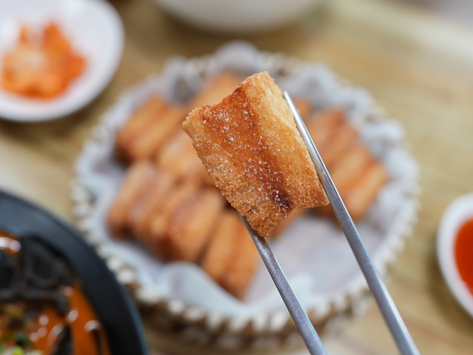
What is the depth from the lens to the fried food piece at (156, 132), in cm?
33.3
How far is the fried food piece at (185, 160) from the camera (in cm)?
32.2
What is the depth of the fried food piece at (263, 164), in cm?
16.3
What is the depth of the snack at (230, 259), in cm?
28.1
